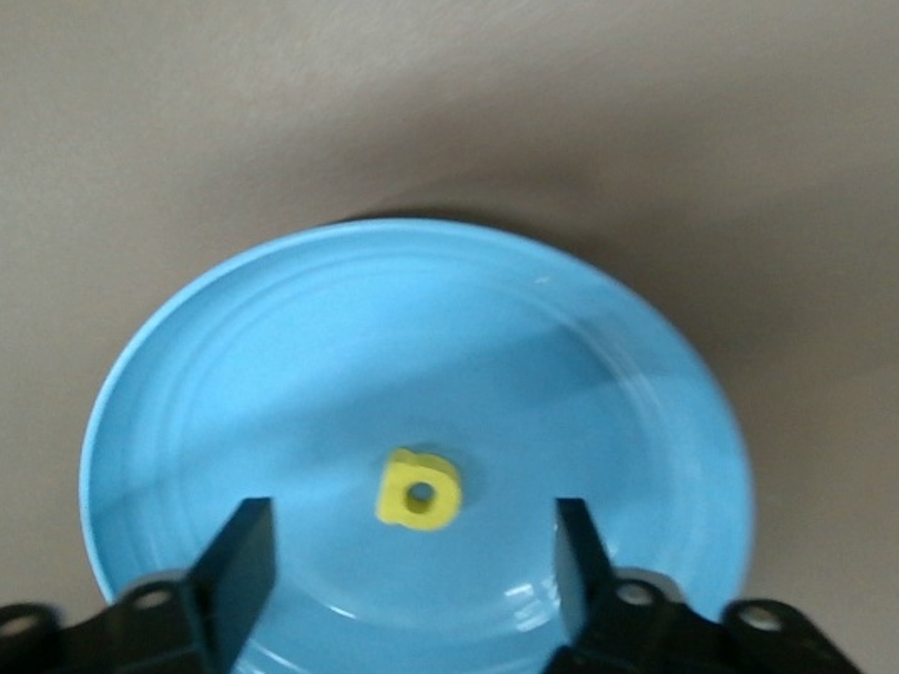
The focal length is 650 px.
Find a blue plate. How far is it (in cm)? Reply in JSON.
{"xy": [336, 347], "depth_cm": 19.3}
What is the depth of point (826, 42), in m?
0.169
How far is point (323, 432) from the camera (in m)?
0.203
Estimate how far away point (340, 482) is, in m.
0.209
